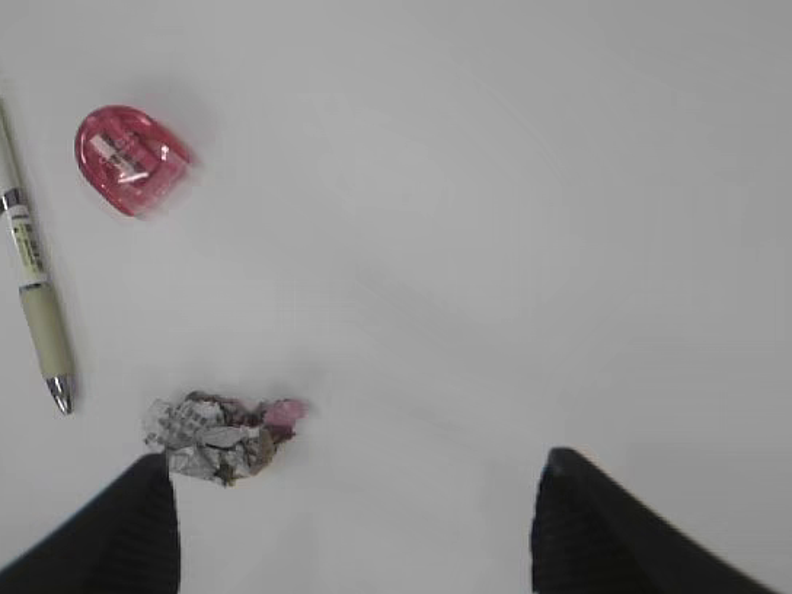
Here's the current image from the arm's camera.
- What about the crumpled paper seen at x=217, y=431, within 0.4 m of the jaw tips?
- yep
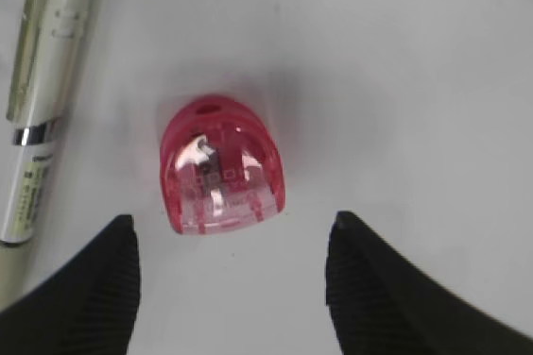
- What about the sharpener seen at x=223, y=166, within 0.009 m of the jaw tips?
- nope
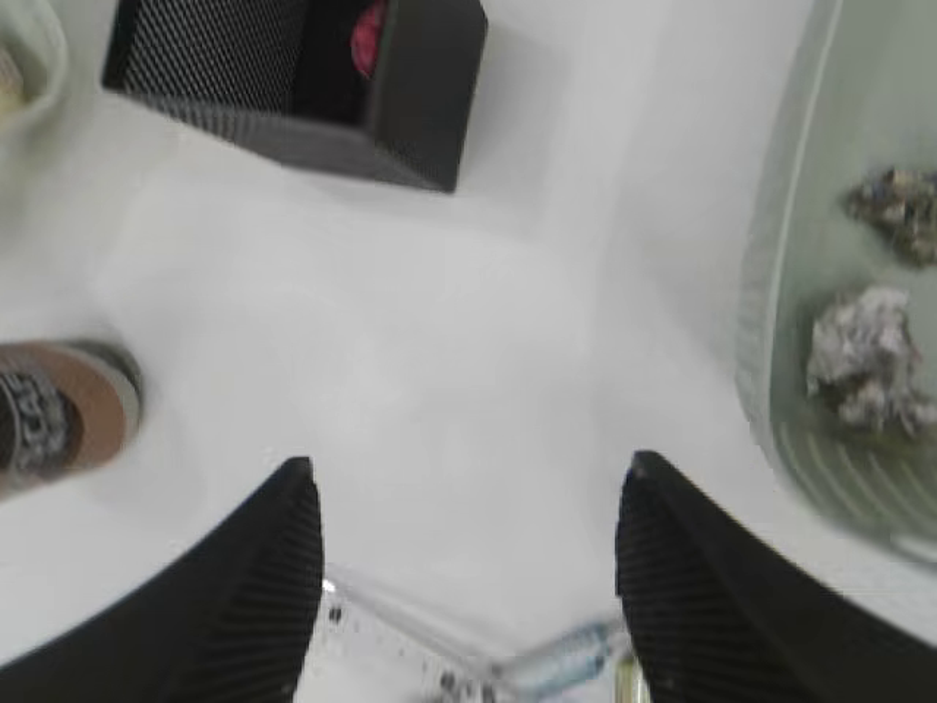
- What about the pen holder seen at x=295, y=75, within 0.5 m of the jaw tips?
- yep
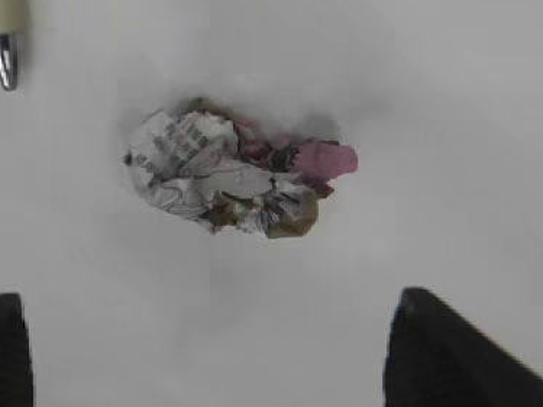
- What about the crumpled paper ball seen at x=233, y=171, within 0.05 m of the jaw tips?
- nope
